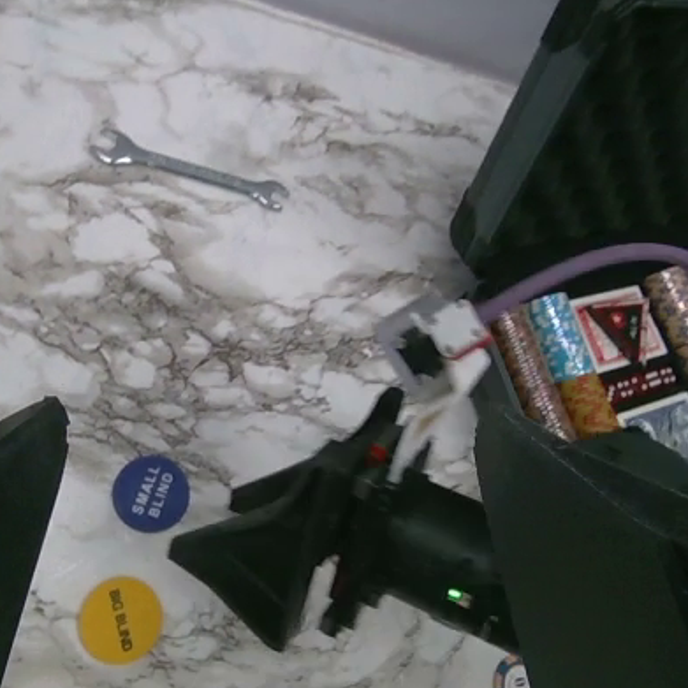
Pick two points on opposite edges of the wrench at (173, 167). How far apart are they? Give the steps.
True size ≈ 14.7 cm
Opposite edges: (93, 141), (281, 202)
Size in pixels = sqrt((281 - 93)^2 + (202 - 141)^2) = 198 px
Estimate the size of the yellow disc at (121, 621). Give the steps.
True size ≈ 4.7 cm
Opposite edges: (121, 578), (121, 664)
Size in pixels = 664 - 578 = 86 px
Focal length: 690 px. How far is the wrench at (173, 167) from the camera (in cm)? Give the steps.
Distance from the camera = focal length * true size / size in pixels = 690 * 14.7 / 198 = 51.2 cm
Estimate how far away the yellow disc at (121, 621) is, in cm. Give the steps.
Distance from the camera = focal length * true size / size in pixels = 690 * 4.7 / 86 = 37.7 cm
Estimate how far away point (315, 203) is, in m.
0.554
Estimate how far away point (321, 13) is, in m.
0.619
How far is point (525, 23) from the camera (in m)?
0.626
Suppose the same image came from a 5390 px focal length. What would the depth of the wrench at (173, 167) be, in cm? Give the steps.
Distance from the camera = focal length * true size / size in pixels = 5390 * 14.7 / 198 = 400.2 cm
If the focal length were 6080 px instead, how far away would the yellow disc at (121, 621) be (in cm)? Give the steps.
Distance from the camera = focal length * true size / size in pixels = 6080 * 4.7 / 86 = 332.3 cm
